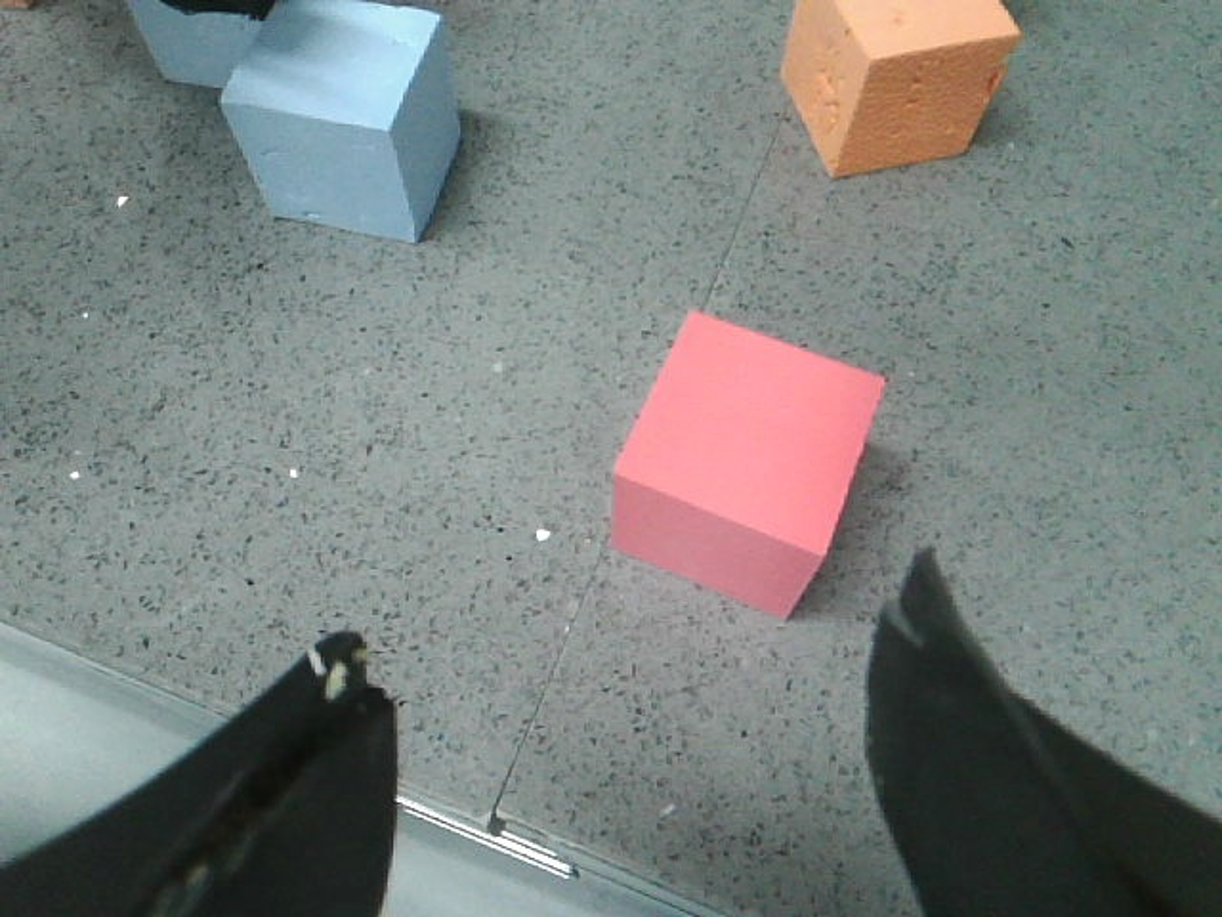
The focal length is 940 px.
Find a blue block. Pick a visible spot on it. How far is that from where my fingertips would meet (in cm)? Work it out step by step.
Where the fingertips would meet: pixel (628, 694), depth ≈ 11.7 cm
Blue block: pixel (337, 104), depth ≈ 32.4 cm
Forward = object depth - fingertip depth = 32.4 - 11.7 = 20.7 cm
Right of the fingertips ≈ -9.4 cm
Down from the fingertips ≈ -14.5 cm
Total distance = √(forward² + right² + down²) = √(20.7² + (-9.4)² + (-14.5)²) = 27.0 cm
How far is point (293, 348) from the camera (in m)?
0.347
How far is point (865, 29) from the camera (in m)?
0.342
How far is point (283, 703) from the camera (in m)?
0.094
